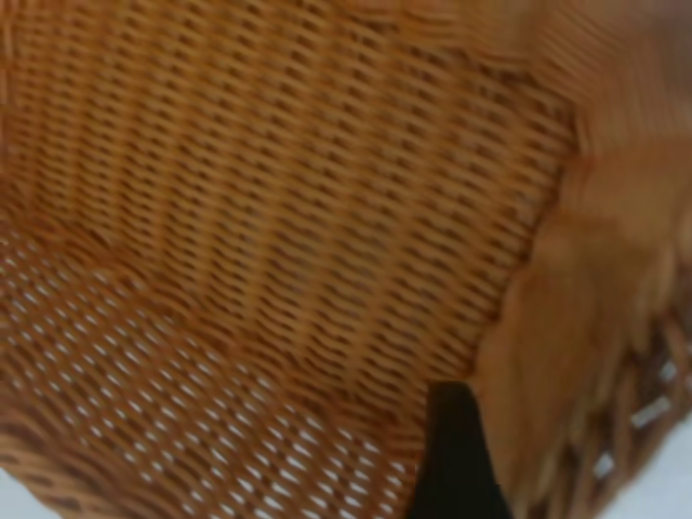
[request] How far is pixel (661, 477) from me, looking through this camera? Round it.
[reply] 8 in from the camera.
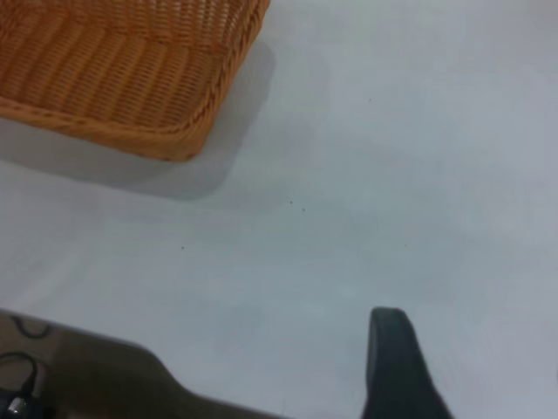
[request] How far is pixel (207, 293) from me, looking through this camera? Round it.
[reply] 17 in from the camera.
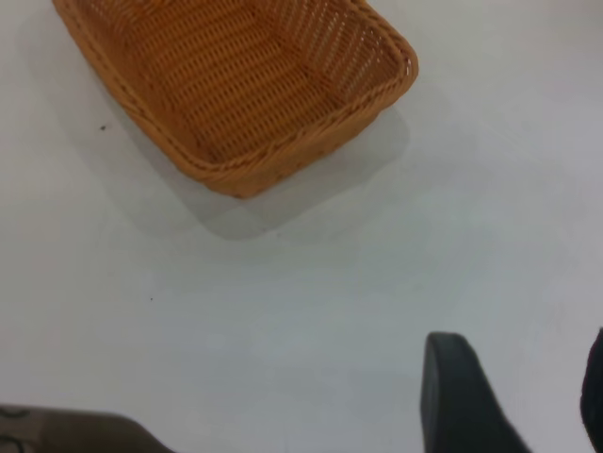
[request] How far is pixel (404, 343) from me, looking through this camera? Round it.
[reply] 17 in from the camera.
